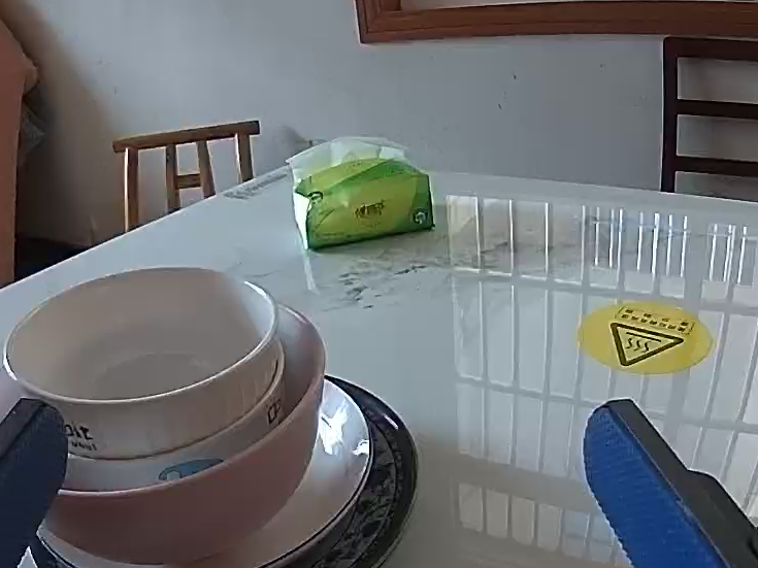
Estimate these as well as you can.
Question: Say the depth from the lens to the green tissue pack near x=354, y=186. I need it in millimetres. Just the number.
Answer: 618

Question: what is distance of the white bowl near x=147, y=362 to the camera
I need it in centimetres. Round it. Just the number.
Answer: 28

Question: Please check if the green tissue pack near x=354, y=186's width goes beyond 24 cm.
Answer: no

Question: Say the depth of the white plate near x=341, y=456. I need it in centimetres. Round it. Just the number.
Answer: 28

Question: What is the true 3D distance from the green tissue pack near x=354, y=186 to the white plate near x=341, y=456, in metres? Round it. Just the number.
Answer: 0.37

